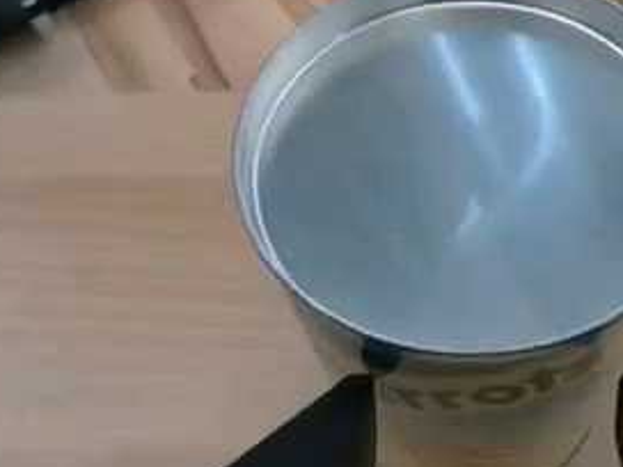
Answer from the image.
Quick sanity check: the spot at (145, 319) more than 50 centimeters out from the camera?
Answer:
No
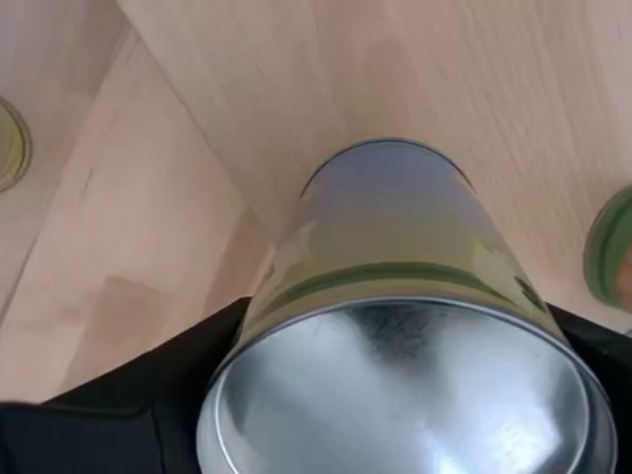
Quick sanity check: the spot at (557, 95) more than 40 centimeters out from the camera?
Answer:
No
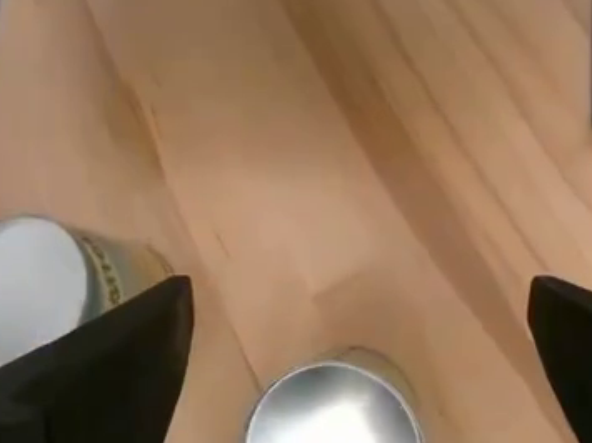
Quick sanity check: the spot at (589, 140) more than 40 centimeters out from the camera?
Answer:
No
